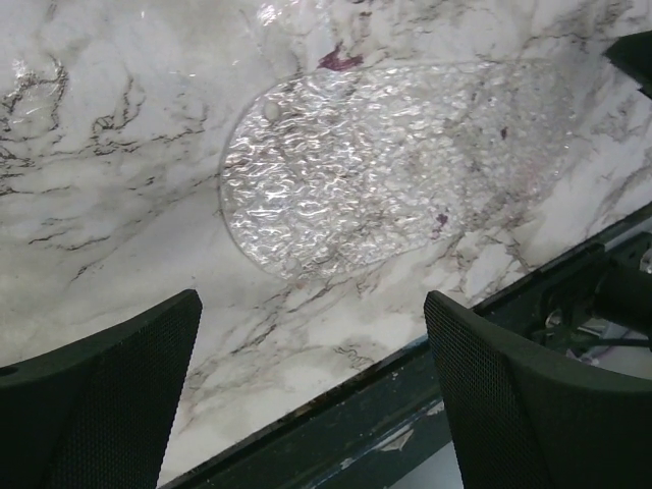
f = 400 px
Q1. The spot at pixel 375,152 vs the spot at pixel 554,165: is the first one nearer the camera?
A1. yes

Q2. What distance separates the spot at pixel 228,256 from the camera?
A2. 21.3 centimetres

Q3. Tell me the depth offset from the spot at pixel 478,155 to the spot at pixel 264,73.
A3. -9.3 centimetres

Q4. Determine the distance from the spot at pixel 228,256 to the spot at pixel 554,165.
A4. 28.6 centimetres

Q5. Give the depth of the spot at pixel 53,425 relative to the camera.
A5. 7.1 centimetres

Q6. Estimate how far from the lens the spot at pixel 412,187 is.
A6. 26.3 centimetres

